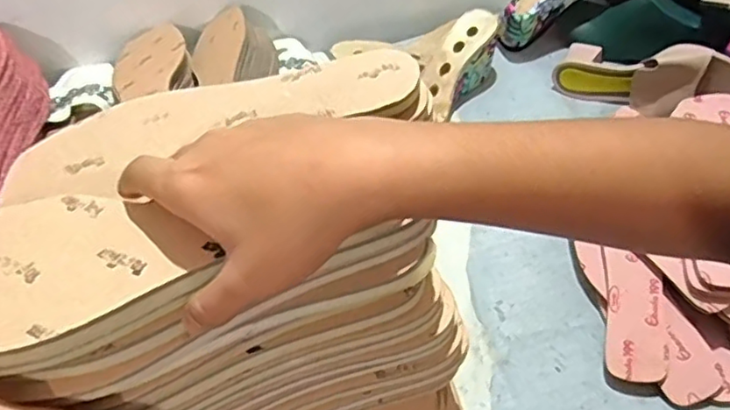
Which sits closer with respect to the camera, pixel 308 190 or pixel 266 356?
pixel 308 190

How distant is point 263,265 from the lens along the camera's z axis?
0.252 metres

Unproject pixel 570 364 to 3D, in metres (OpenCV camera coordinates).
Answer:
(0.207, 0.160, 0.603)

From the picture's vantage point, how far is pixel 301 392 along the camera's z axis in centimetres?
36.7

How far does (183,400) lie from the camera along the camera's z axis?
13.13 inches

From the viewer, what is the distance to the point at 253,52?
808 mm

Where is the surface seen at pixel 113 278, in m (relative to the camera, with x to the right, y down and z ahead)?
(-0.106, 0.031, 0.284)

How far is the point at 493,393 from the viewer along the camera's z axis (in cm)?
59.4

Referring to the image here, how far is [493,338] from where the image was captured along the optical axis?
2.073 ft

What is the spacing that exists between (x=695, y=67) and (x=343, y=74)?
0.553 meters

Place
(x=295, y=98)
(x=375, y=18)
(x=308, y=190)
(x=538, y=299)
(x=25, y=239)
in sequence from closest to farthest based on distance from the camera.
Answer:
1. (x=308, y=190)
2. (x=25, y=239)
3. (x=295, y=98)
4. (x=538, y=299)
5. (x=375, y=18)

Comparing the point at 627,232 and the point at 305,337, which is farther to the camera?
the point at 305,337

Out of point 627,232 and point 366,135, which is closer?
point 366,135

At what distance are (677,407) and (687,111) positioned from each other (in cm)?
32.4

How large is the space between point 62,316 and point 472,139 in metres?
0.184

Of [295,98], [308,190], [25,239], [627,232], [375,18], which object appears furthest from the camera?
[375,18]

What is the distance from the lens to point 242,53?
789 mm

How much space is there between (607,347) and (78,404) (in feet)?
1.494

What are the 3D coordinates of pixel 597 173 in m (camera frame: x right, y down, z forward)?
(0.097, -0.013, 0.250)

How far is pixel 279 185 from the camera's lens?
9.57 inches

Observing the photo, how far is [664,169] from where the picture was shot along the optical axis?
0.252 m

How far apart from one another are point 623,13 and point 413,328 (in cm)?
66.6

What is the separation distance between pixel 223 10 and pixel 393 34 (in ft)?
0.833
